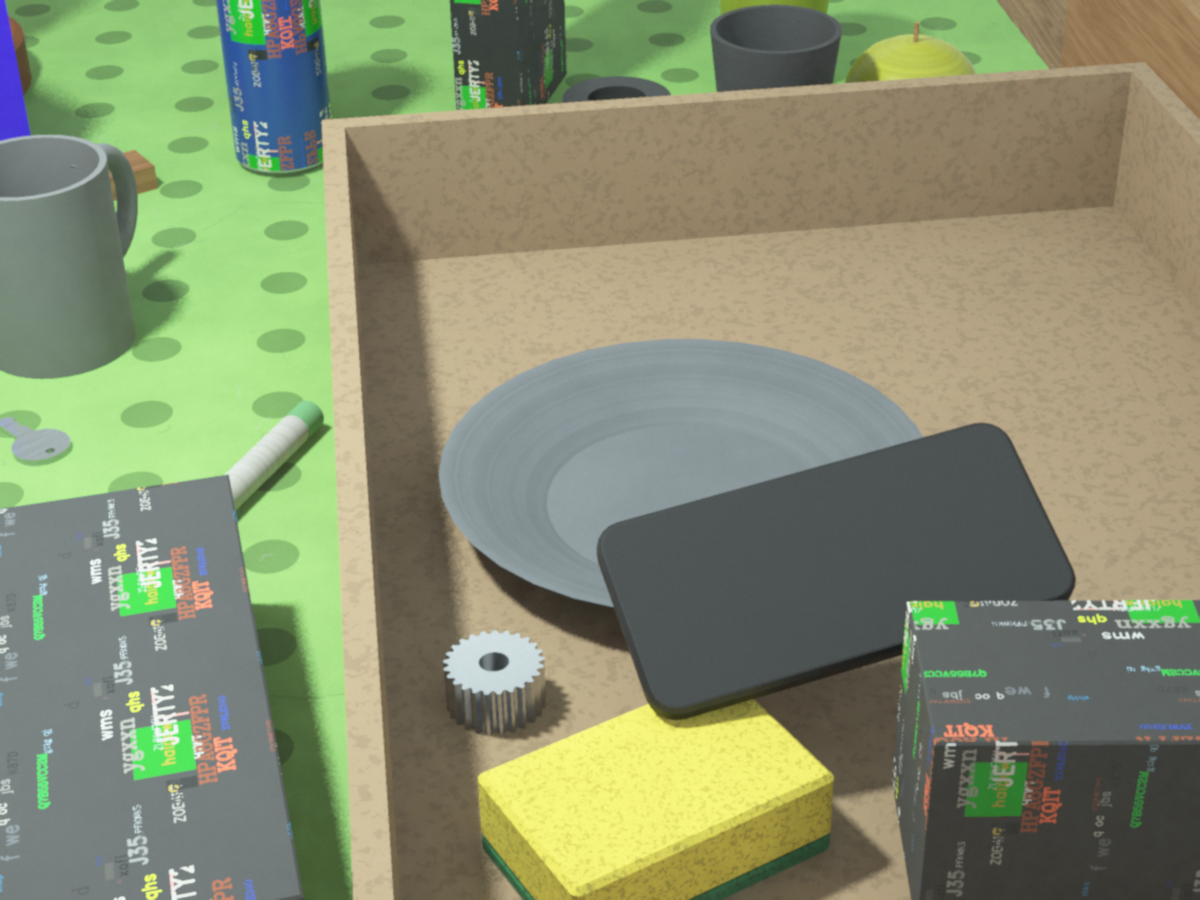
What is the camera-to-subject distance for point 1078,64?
278.2 centimetres

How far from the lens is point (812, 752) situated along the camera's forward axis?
2.189 ft

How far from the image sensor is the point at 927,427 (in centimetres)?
83.4

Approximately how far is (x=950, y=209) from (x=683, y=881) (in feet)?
1.611

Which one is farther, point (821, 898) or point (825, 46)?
point (825, 46)

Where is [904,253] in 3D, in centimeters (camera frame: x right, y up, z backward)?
(14.7, 9.5, -96.5)

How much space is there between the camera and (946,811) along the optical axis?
1.874ft

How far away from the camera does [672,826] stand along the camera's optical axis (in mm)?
594

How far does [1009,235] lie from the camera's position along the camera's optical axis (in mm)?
979

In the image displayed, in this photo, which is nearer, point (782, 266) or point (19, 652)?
point (19, 652)

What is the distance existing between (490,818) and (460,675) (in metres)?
0.072

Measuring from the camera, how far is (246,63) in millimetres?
1021

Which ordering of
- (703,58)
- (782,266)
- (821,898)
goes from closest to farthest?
(821,898) < (782,266) < (703,58)

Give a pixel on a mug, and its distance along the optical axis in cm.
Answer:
(64, 255), 85.8 cm

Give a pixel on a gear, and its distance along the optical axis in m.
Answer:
(495,682), 0.672 m

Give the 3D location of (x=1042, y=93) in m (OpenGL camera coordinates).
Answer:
(0.214, 0.172, -0.964)

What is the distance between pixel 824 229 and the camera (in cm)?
98.8

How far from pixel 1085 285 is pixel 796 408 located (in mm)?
192

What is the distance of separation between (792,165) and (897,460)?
32.7cm
